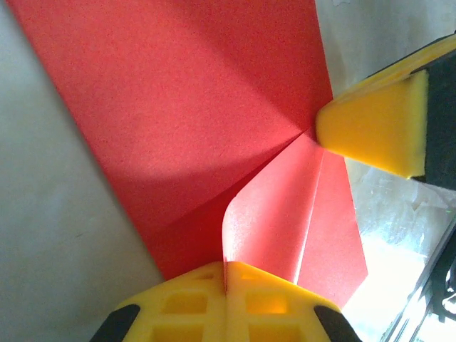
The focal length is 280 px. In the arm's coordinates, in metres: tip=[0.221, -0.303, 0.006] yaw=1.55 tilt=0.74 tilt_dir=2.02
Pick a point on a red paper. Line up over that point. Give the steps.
Red paper: pixel (186, 92)
Where the gripper would land: (223, 274)
Error right in the image ~ -0.014 m
Error up in the image ~ 0.058 m
Image right, in the arm's axes = (cos(yaw), sin(yaw)) = (cos(1.55), sin(1.55)) = (0.021, 1.000)
Image up, in the arm's axes = (-sin(yaw), cos(yaw)) = (-1.000, 0.021)
Move = error right * image right + error up * image up = -0.014 * (0.021, 1.000) + 0.058 * (-1.000, 0.021) = (-0.058, -0.013) m
New position = tip + move = (0.221, -0.303) + (-0.058, -0.013) = (0.163, -0.316) m
Distance to move = sqrt((-0.058)**2 + (-0.013)**2) = 0.059 m
Lined up already (within 0.02 m)? 0.059 >= 0.02, so no
